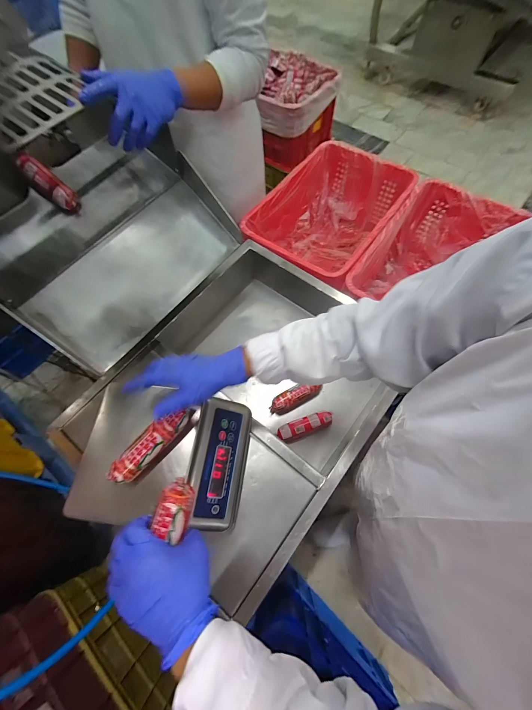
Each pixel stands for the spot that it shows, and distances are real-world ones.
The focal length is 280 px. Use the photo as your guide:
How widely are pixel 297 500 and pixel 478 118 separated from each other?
2.804 meters

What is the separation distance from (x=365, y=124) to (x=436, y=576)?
271.3 centimetres

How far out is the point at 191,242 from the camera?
2.118ft

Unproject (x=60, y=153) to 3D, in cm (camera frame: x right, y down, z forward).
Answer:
(-44.7, -43.8, 60.0)

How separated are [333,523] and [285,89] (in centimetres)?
168.9

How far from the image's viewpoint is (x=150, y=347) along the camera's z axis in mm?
673

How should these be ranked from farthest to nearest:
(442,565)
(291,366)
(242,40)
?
(242,40)
(291,366)
(442,565)

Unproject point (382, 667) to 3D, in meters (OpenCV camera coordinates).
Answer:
(0.384, 1.029, 0.908)

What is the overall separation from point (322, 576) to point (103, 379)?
105.2 centimetres

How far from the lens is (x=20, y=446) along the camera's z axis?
1.109 metres

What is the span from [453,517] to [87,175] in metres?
0.822

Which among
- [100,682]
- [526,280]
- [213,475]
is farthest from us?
[100,682]

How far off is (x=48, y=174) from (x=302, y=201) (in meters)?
0.748

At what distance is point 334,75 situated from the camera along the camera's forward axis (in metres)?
1.117

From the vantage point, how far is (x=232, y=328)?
0.790m

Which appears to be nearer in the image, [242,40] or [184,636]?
[184,636]

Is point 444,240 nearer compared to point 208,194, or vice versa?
point 208,194

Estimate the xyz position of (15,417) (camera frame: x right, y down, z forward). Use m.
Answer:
(-1.148, 0.287, 1.263)

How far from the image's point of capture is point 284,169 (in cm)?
125.0

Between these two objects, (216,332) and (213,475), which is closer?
(213,475)

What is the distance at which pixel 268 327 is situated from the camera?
0.805 metres

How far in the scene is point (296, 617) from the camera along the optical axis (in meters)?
0.693

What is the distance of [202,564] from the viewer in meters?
0.310
